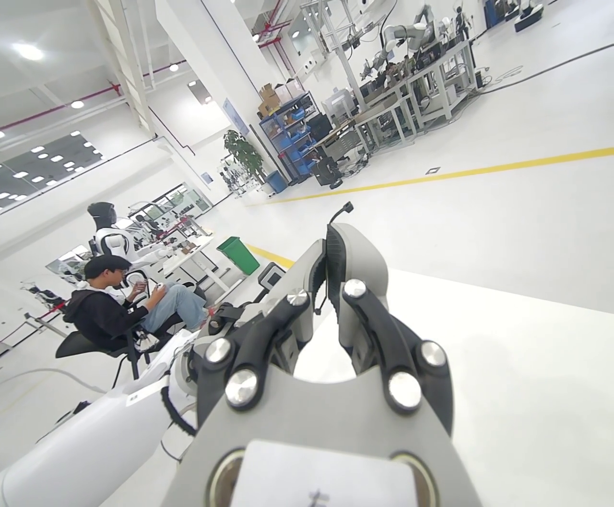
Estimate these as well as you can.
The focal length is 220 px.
**From this vantage point, how far off is pixel (334, 157)? Answer in m. A rough figure will do. Digits only.**
4.2

**Distance of pixel (77, 112) from the lens? Answer in m. A rough figure will do. Digits only.**
5.1

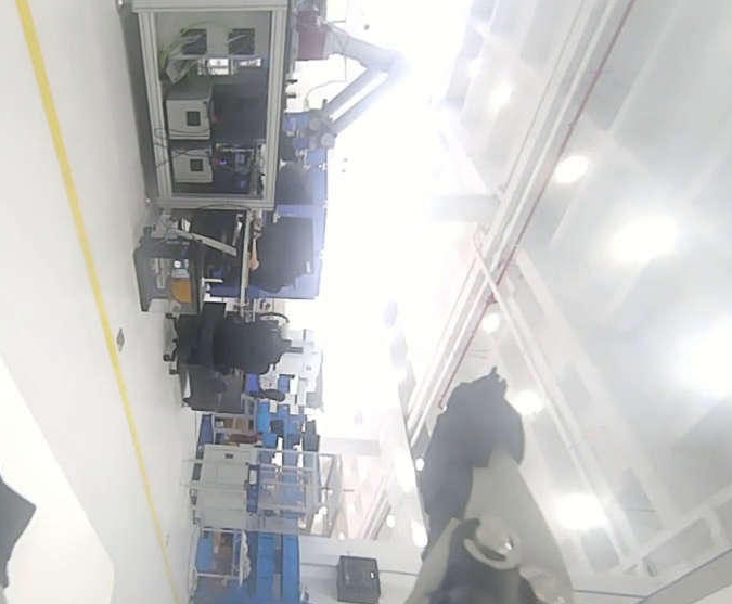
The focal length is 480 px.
**From this vantage point, how far off is pixel (572, 14)? Answer in m. A rough figure will do. Digits only.**
6.2

**Distance of pixel (359, 400) from the lens? Answer in m. A rough figure will do. Digits only.**
7.2

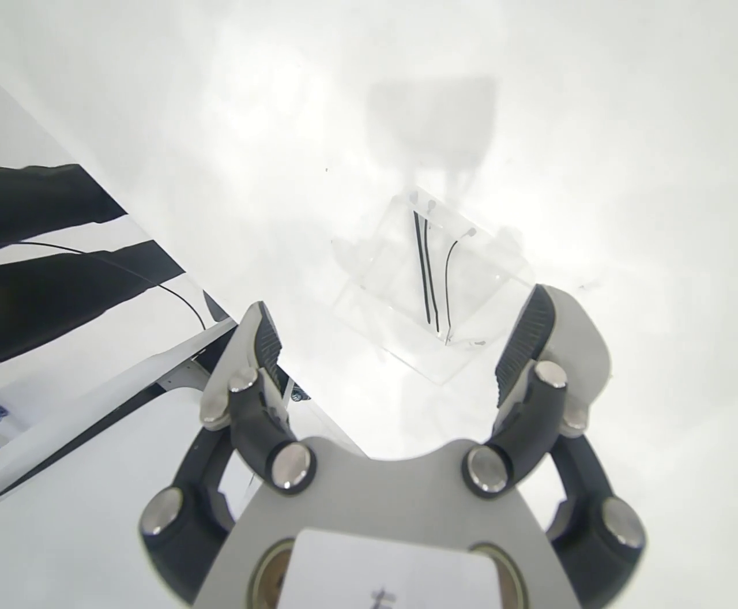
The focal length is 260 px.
**From this vantage point, how far off is pixel (270, 288)? Answer in m. A rough figure will do. Digits only.**
0.2

**Distance of pixel (610, 398) from the lens? Answer in m. A rough figure will do. Digits only.**
0.2

